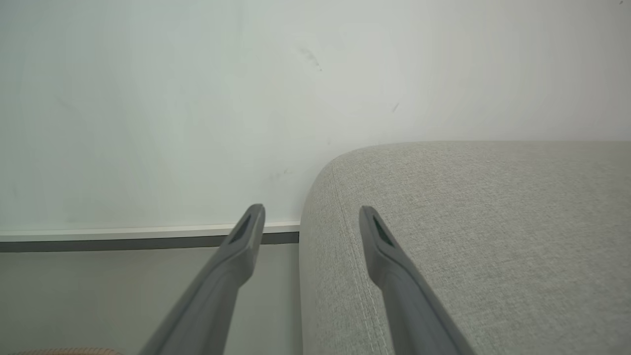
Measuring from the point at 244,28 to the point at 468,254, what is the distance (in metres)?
0.41

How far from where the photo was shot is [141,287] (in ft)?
1.66

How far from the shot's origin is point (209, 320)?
64mm

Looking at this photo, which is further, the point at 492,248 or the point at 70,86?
the point at 70,86

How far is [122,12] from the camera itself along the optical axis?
12.73 inches

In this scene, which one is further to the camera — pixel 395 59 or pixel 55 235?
pixel 55 235

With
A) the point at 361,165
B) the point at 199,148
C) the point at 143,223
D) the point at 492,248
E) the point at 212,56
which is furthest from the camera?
the point at 143,223

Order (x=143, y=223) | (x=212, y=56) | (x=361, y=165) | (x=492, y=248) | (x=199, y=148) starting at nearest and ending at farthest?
1. (x=492, y=248)
2. (x=361, y=165)
3. (x=212, y=56)
4. (x=199, y=148)
5. (x=143, y=223)

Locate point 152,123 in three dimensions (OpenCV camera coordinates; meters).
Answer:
(-0.289, -0.131, 0.421)

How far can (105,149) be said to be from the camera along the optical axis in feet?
1.44

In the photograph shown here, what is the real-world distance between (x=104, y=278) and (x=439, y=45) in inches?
31.70

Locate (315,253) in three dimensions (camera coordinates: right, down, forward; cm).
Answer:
(0.1, 5.8, 24.9)

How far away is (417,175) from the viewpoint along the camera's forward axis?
246 mm

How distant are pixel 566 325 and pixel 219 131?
1.597ft

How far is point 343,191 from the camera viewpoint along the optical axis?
10.36 inches

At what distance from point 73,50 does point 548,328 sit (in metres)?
0.61

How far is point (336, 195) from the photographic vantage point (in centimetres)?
26.6

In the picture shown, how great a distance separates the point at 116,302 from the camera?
0.47 meters

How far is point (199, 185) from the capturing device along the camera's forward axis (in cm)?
50.6

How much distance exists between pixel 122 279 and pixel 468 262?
0.65 m

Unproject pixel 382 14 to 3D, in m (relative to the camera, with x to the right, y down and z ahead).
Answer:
(0.102, -0.276, 0.354)

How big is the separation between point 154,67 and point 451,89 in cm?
50.5

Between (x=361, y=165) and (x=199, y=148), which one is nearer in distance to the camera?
(x=361, y=165)
